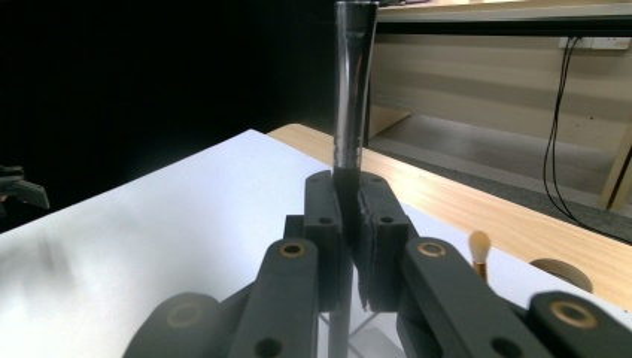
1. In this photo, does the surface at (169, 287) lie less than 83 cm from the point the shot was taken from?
Yep
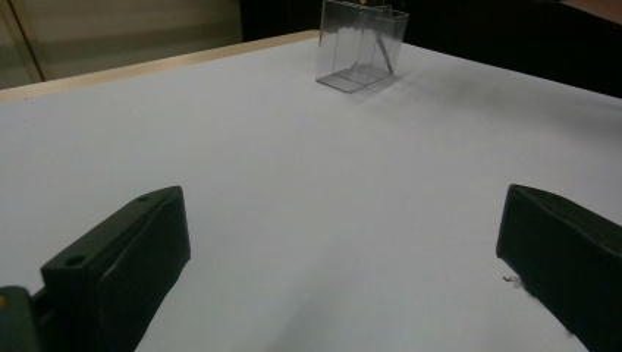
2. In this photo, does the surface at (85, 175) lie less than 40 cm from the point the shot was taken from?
Yep
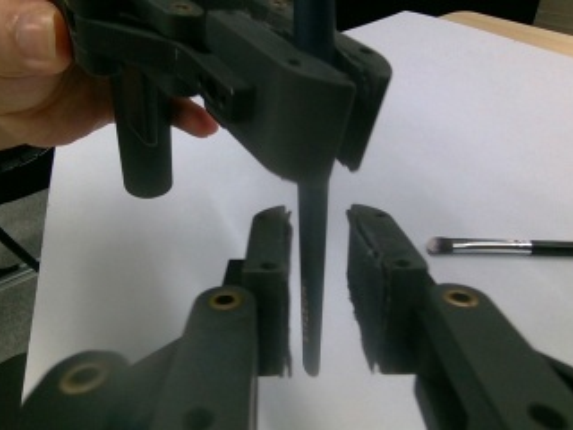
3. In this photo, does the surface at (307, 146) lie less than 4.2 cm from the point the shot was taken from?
Nope
